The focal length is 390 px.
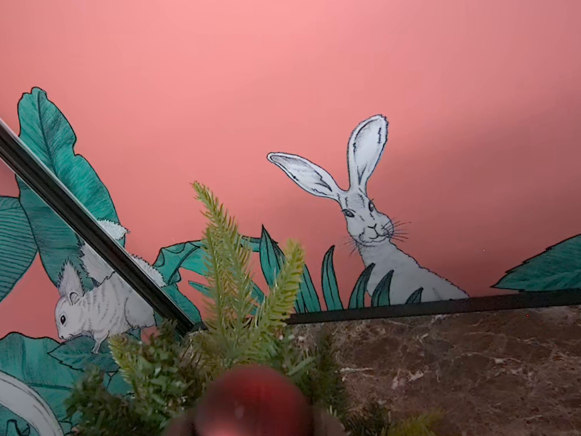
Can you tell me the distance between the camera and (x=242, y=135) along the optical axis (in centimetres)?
51.6

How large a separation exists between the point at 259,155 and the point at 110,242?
430mm

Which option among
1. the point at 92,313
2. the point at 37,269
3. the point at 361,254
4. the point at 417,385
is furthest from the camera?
the point at 92,313

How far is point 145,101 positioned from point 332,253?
34.3 cm

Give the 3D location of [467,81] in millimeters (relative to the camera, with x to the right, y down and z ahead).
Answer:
(169, -125, 397)

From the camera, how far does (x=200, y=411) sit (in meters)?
0.09

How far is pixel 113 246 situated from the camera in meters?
0.77

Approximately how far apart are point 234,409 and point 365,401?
50.0 cm

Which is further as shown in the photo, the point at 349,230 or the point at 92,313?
the point at 92,313

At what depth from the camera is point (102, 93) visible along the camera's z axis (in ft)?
1.77

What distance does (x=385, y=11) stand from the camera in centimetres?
37.8

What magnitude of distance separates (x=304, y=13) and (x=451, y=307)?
40.8 cm

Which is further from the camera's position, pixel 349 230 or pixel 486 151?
pixel 349 230

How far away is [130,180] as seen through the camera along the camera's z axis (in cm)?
64.2

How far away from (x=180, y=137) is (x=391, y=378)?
42.3 centimetres

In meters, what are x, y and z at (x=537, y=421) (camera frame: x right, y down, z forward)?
(0.246, 0.191, 0.429)

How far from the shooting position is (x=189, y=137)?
54.5 cm

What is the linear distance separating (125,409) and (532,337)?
47.6 centimetres

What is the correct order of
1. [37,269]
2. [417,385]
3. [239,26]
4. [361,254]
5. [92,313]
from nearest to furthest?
[239,26] < [417,385] < [361,254] < [37,269] < [92,313]

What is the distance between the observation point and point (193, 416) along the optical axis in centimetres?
8.6

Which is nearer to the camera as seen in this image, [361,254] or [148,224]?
[361,254]

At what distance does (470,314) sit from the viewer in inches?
21.46

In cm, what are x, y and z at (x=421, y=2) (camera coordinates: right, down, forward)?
(11.7, -18.4, 36.5)
